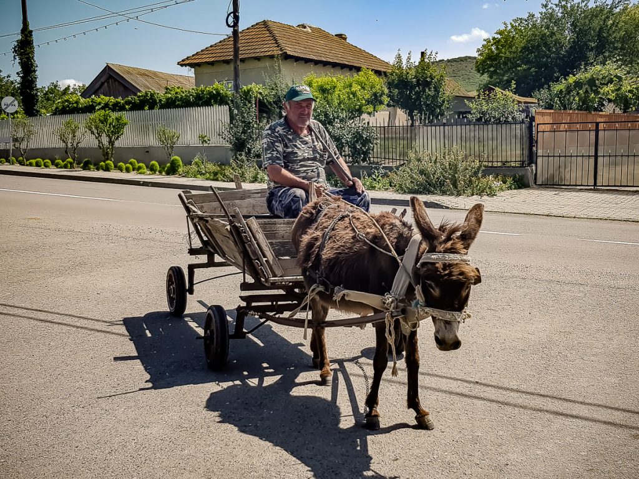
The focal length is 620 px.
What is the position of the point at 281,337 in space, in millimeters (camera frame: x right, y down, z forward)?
(-392, 1005, 6289)

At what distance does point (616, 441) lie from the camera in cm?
395

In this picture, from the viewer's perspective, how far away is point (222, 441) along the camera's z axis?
13.3 ft

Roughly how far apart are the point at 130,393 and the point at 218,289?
322cm

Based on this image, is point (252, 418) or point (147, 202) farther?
point (147, 202)

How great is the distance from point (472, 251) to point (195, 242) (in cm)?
470

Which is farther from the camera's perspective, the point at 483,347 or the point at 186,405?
the point at 483,347

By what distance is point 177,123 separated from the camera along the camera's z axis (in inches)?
1113

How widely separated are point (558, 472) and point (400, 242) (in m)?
1.67

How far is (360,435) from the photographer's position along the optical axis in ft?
13.5

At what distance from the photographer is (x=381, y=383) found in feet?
16.4

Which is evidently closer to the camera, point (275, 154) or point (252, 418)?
point (252, 418)

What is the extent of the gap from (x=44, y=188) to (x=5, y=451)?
60.2ft

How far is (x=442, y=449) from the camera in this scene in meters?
3.90

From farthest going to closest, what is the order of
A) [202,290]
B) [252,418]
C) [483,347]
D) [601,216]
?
[601,216] > [202,290] > [483,347] > [252,418]

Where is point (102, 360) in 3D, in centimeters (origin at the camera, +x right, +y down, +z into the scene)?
(-196, 109, 556)

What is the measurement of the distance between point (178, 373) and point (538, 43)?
220 feet

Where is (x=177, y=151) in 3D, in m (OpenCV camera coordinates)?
(-6.38, -3.97, 27.64)

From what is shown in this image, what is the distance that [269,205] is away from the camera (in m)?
6.35

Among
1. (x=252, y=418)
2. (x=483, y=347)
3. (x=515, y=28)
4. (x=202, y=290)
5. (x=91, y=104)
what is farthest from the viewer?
(x=515, y=28)

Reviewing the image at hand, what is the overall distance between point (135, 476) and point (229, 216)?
2423 mm

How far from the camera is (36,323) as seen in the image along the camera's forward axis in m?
6.57

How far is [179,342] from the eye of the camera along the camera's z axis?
20.0ft
